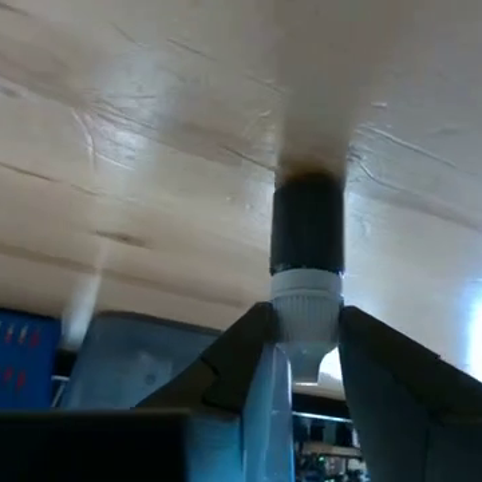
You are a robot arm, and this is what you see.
the tiny bottle at pixel x=307, y=233 long side = 5.0 cm
the tiny bottle at pixel x=307, y=233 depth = 10.2 cm
gripper opening for the tiny bottle at pixel x=307, y=233 = 1.6 cm
